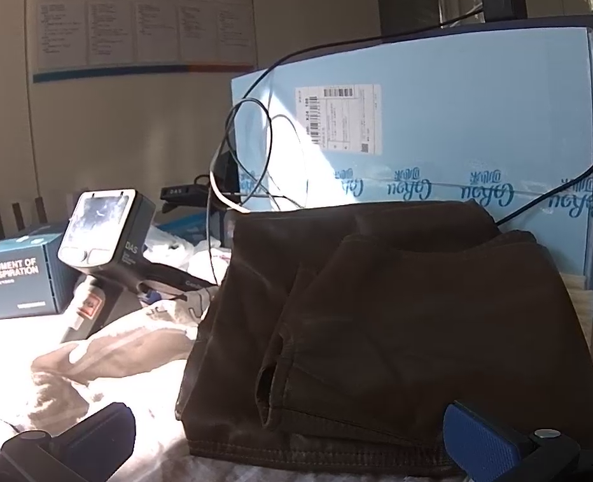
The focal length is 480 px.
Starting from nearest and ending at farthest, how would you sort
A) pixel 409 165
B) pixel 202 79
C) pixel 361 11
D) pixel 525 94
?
pixel 525 94, pixel 409 165, pixel 202 79, pixel 361 11

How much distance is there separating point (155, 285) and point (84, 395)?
142 mm

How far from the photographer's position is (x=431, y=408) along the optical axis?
0.676 ft

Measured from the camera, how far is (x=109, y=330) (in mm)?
361

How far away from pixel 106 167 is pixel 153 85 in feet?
1.389

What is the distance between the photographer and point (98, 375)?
340mm

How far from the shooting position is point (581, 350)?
9.48 inches

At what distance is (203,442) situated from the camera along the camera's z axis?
0.819 feet

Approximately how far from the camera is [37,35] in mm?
1546

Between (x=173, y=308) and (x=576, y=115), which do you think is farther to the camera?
(x=173, y=308)

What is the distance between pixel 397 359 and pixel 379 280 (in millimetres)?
83

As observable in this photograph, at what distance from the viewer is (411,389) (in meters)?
0.213

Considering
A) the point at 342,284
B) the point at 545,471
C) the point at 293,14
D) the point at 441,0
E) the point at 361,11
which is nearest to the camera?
the point at 545,471

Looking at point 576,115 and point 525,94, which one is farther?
point 525,94

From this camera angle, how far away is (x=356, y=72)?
0.471m

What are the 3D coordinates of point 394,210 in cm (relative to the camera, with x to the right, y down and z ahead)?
(7.7, -2.5, 37.3)

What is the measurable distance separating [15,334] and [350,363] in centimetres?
43.4

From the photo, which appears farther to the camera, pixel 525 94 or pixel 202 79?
pixel 202 79

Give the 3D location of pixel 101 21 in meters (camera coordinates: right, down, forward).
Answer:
(-0.805, -0.939, 1.729)

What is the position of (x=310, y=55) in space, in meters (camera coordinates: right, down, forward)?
(0.017, -0.216, 0.525)

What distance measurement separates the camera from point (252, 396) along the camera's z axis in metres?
0.265

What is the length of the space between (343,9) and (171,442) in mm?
2989

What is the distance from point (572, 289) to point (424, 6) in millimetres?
3860
